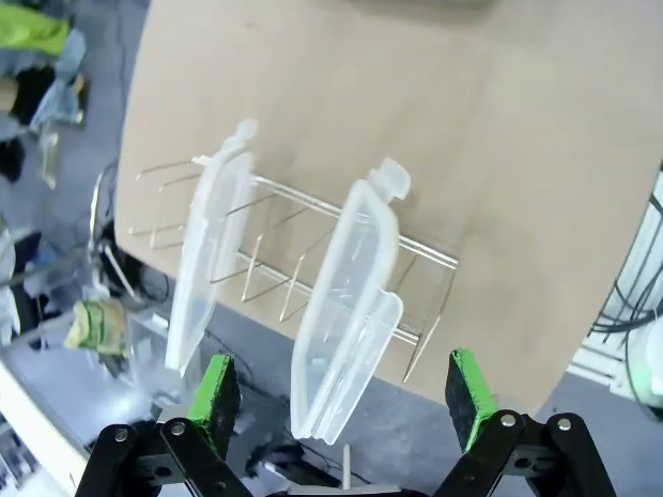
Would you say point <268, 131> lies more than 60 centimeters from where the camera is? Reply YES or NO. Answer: NO.
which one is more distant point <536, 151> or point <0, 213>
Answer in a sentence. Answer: For point <536, 151> versus point <0, 213>, the deeper object is point <0, 213>.
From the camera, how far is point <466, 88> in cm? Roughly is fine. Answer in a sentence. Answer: The scene depth at point <466, 88> is 30 centimeters.
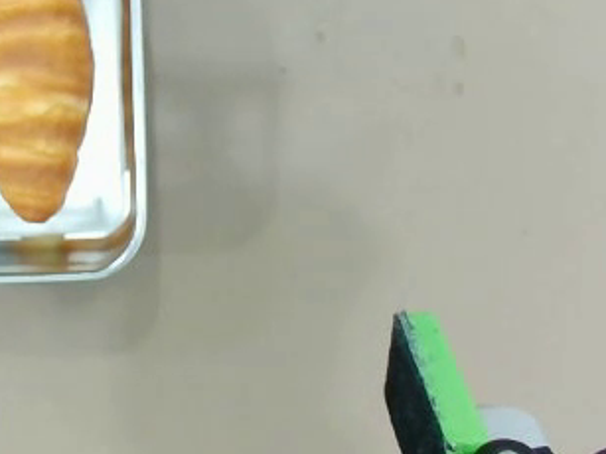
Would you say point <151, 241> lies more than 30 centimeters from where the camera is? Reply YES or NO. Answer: YES.
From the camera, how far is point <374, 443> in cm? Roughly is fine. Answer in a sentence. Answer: The scene depth at point <374, 443> is 41 centimeters.
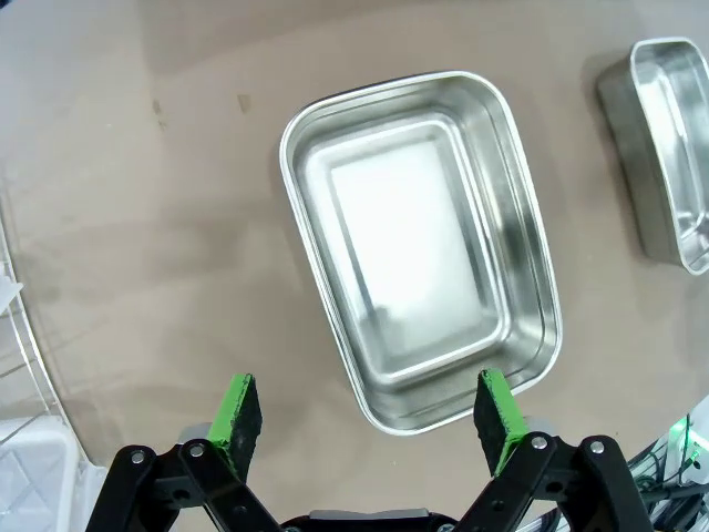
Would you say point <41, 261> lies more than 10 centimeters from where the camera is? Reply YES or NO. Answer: YES.
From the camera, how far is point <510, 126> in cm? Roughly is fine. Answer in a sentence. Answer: The scene depth at point <510, 126> is 20 centimeters.
